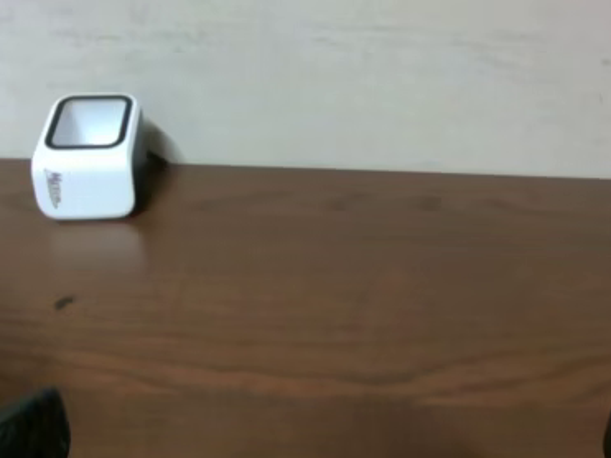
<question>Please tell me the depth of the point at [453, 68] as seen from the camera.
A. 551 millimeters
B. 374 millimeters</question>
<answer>A</answer>
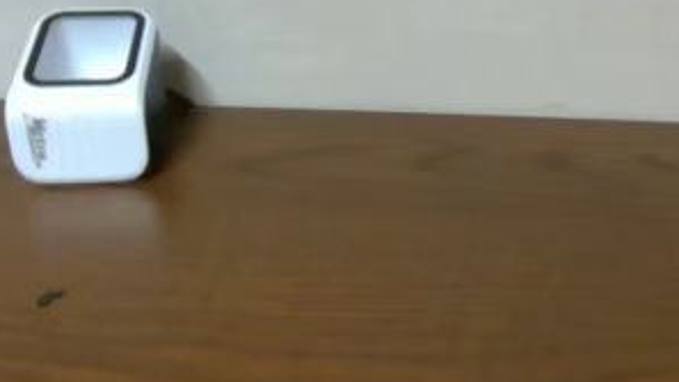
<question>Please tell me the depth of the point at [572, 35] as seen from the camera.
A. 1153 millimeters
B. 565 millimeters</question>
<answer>B</answer>
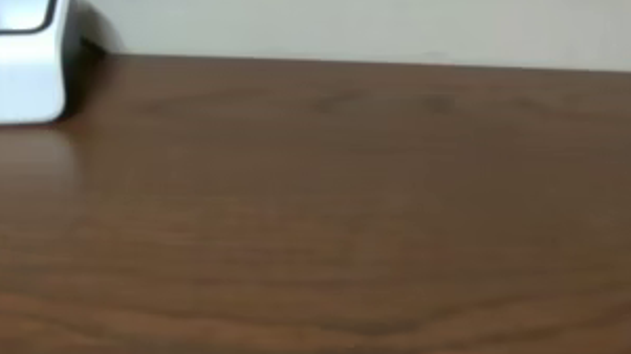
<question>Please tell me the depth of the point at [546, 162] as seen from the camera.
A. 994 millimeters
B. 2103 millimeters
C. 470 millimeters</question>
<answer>C</answer>
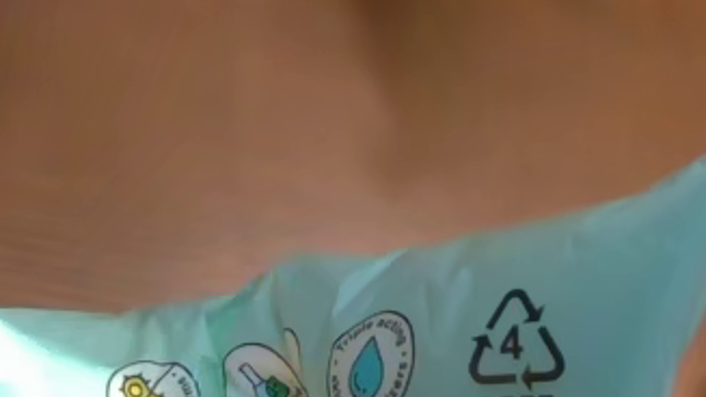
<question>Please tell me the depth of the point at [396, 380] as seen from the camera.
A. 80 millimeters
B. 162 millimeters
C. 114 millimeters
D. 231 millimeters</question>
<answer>A</answer>
